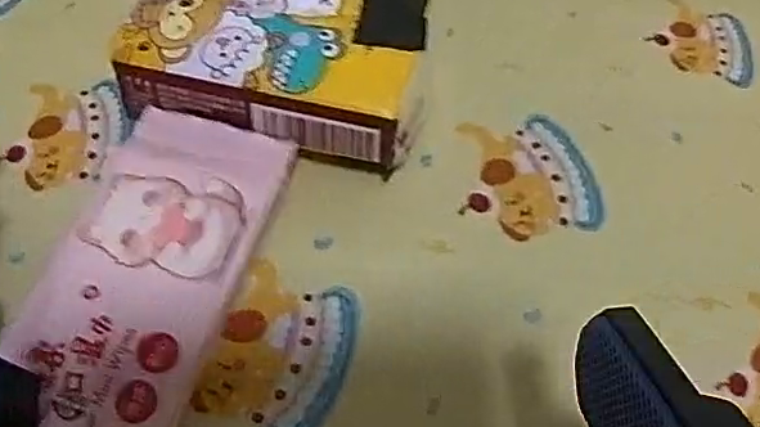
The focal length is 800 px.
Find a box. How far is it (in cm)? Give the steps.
Location: (314, 57)
Opposite edges: (131, 16), (420, 81)
Size in pixels = √((420 − 131)² + (81 − 16)²) = 296 px
Physical size ≈ 7.4 cm
Depth = focal length × physical size / size in pixels = 800 × 7.4 / 296 = 20.0 cm
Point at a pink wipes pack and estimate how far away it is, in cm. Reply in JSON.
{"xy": [121, 318], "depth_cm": 15.3}
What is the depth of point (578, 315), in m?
0.16
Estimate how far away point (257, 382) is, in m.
0.15
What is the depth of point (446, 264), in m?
0.17
